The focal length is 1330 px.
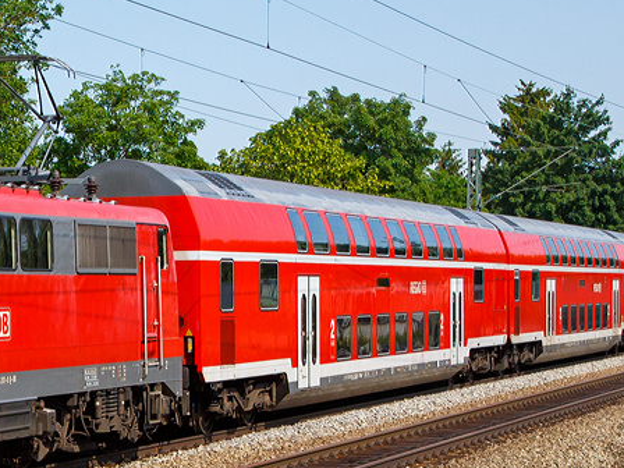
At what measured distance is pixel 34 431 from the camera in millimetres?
16660

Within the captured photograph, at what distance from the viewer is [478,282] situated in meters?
32.5

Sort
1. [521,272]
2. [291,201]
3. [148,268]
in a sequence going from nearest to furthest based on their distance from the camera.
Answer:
[148,268] < [291,201] < [521,272]

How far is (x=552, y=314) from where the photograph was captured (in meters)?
38.6

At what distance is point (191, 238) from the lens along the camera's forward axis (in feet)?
68.2

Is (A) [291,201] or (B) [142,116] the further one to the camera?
(B) [142,116]

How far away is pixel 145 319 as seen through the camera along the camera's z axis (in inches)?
759

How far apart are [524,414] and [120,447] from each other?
28.6 ft

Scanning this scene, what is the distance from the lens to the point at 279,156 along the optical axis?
53.3 meters

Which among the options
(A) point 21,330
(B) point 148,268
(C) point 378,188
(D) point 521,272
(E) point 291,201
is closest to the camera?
(A) point 21,330

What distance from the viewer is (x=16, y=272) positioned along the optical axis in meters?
15.9

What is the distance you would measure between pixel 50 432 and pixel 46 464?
116cm

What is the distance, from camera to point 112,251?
18.3 metres

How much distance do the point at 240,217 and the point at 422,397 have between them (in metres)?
8.93

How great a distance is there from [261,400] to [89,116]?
1857cm

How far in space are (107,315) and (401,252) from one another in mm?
11158

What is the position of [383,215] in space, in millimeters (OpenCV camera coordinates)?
(1437, -388, 27968)

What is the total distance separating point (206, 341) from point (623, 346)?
30.1 meters

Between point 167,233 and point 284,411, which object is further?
point 284,411

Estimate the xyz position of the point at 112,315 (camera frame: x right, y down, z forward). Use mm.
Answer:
(-2749, 1130, 18272)

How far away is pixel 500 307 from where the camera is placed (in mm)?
34143

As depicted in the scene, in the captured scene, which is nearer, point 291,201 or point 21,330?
point 21,330

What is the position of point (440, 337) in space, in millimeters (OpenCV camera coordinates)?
(2814, 2311, 30546)
